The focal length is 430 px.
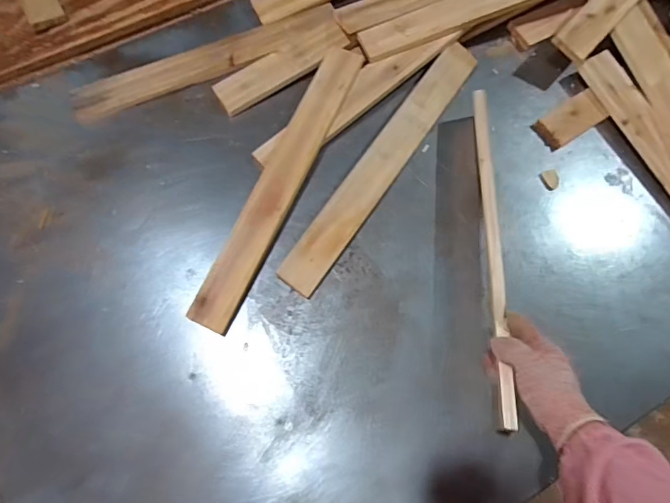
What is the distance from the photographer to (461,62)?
72.1 cm

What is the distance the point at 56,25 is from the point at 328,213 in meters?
0.526

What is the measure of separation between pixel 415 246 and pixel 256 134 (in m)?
0.306

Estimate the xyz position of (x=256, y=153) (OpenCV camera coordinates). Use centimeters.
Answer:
(-12.4, -15.3, 66.9)

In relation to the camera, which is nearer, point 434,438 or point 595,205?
point 434,438

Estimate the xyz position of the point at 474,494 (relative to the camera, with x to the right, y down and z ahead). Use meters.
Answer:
(0.175, 0.305, 0.543)

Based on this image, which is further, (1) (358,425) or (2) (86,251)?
(2) (86,251)

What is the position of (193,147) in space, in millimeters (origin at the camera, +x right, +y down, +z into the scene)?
(-221, -161, 666)

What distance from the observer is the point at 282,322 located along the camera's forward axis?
60.9cm

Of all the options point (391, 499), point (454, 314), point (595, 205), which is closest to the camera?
point (391, 499)

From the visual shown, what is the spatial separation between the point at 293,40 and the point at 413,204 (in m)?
0.338

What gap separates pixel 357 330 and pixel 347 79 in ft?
1.268

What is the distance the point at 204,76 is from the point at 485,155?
45.6cm

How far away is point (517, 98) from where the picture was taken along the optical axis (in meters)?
0.739

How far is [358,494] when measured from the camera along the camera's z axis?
543 mm

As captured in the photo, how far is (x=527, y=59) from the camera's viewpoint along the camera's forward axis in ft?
2.487

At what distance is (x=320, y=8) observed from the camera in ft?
2.402

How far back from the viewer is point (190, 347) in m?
0.593

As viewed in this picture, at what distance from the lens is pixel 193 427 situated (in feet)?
1.858

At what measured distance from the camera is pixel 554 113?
2.350 feet

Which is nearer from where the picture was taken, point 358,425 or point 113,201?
point 358,425

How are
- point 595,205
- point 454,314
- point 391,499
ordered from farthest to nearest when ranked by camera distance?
point 595,205, point 454,314, point 391,499

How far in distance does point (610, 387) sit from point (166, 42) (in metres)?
0.844
